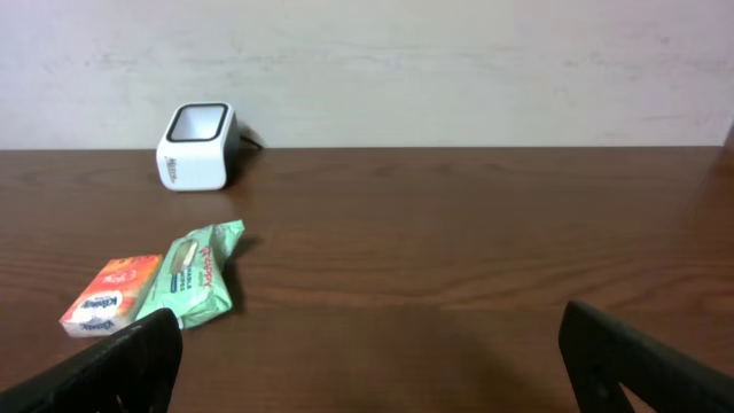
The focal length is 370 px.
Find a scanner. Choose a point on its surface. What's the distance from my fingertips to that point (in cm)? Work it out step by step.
Where the fingertips would meet: at (362, 341), depth ≈ 9.5 cm
Scanner: at (197, 146), depth ≈ 46.6 cm
Ahead = object depth - fingertip depth = 46.6 - 9.5 = 37.1 cm
Right of the fingertips ≈ -20.8 cm
Down from the fingertips ≈ -10.9 cm
Total distance = √(ahead² + right² + down²) = √(37.1² + (-20.8)² + (-10.9)²) = 43.9 cm
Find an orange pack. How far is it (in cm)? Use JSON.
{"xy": [109, 295], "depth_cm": 29.2}
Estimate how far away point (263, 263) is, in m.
0.365
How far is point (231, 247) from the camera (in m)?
0.348
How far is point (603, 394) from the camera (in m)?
0.083
